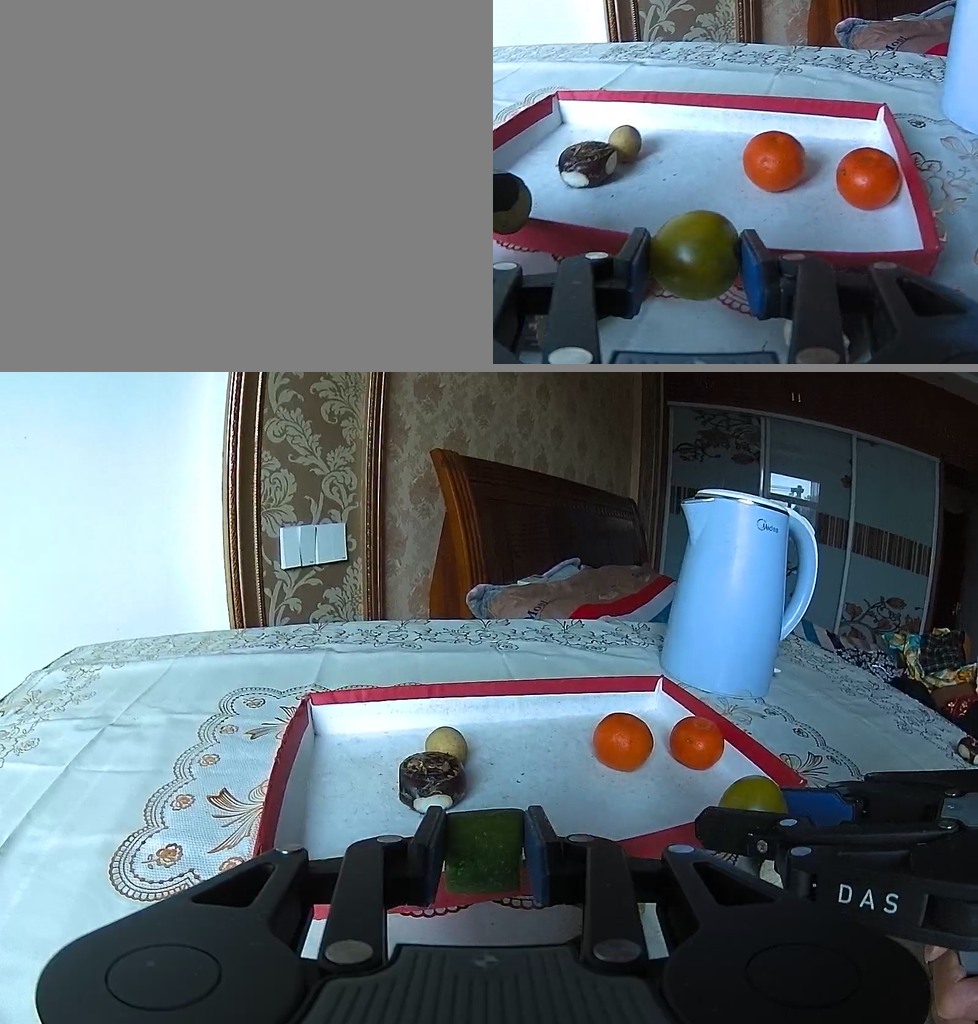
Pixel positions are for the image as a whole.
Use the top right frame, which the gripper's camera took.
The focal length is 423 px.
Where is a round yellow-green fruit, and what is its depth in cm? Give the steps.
Pixel: (694, 252)
Endpoints: (692, 211), (696, 300)
Size in the image = √((696 - 692)² + (300 - 211)²) = 89 px
True size ≈ 2.8 cm
Depth = focal length · true size / size in the image = 423 · 2.8 / 89 = 13.3 cm
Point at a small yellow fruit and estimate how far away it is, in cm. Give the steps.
Pixel: (625, 143)
Endpoints: (617, 128), (637, 159)
Size in the image = √((637 - 617)² + (159 - 128)²) = 37 px
True size ≈ 2.9 cm
Depth = focal length · true size / size in the image = 423 · 2.9 / 37 = 33.2 cm
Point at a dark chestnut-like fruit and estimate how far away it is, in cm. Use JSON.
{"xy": [588, 163], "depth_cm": 29.7}
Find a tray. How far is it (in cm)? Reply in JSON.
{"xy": [719, 102], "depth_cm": 36.8}
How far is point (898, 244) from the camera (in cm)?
22.2
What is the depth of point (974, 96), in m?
0.346
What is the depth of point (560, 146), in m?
0.367
